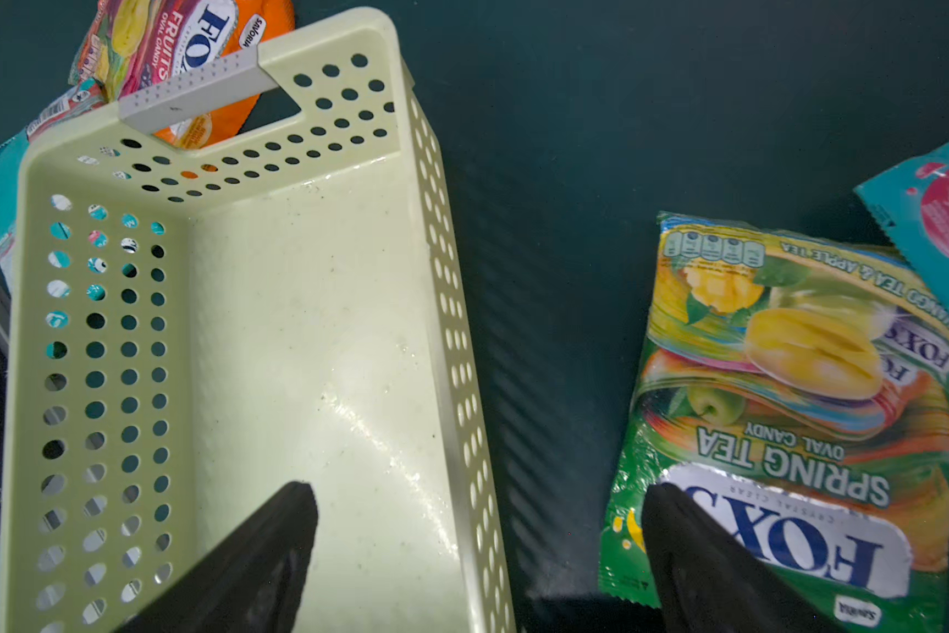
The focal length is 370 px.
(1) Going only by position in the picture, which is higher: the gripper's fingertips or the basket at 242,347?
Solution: In the picture, the basket at 242,347 appears higher than the gripper's fingertips.
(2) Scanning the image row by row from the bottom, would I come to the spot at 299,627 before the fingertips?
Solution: Yes.
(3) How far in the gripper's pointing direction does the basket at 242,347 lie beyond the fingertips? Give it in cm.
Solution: Around 14.2 cm to go.
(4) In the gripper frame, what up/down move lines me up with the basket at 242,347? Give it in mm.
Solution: Move the gripper 52 mm down.
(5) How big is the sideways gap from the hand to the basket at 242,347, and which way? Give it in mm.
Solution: Should be 156 mm to the left.
